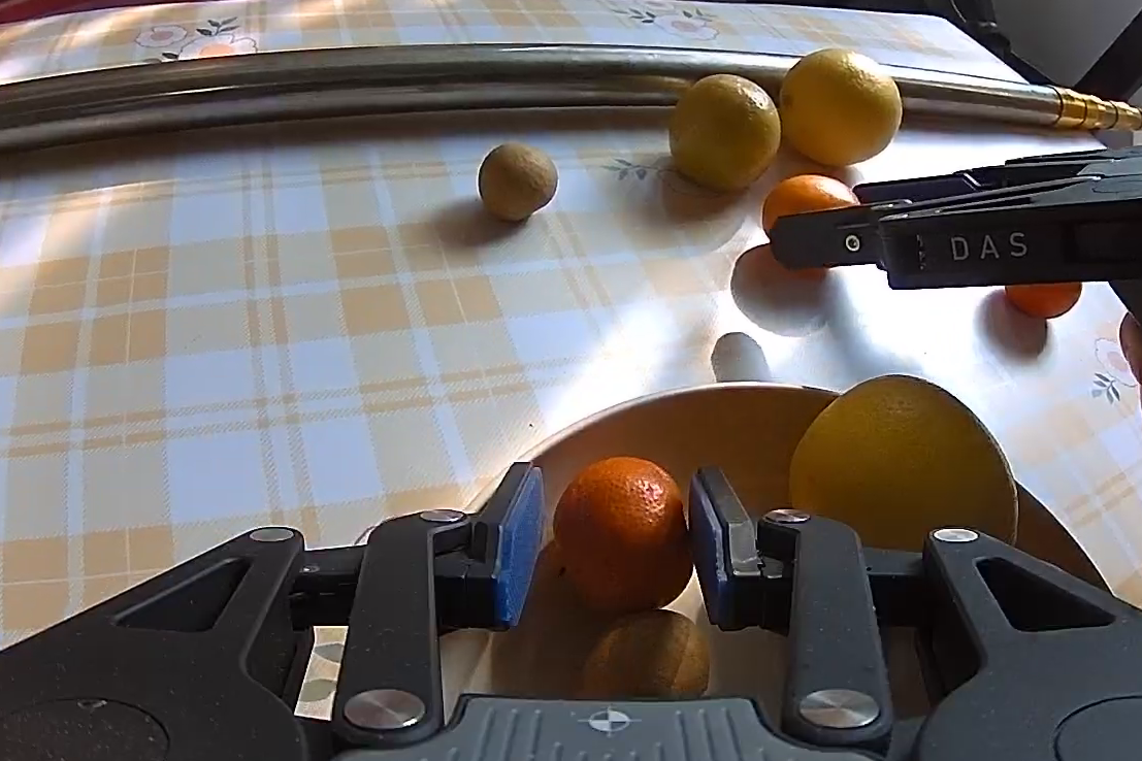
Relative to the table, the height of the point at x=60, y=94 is 25 mm.
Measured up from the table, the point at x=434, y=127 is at 0 mm.
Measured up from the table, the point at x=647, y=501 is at 55 mm.
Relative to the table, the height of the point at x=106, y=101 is 21 mm.
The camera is 172 mm above the table.
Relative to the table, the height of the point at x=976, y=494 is 53 mm.
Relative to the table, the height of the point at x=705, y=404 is 28 mm.
